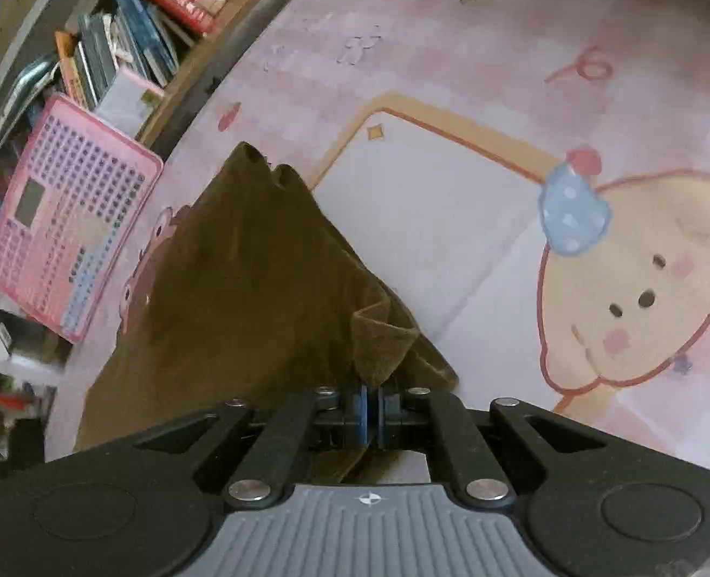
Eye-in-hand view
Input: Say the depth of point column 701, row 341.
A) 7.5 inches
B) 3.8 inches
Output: B
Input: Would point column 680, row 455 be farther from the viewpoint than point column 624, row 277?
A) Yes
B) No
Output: B
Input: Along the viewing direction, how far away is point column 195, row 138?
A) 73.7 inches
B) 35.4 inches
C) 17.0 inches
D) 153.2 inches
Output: C
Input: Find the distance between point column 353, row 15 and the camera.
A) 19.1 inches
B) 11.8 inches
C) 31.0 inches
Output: B
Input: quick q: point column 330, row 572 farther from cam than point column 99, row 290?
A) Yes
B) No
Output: B
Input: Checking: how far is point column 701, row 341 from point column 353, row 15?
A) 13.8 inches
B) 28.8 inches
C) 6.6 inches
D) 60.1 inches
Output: A
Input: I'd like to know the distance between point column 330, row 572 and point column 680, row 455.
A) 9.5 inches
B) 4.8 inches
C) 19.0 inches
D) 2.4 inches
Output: B
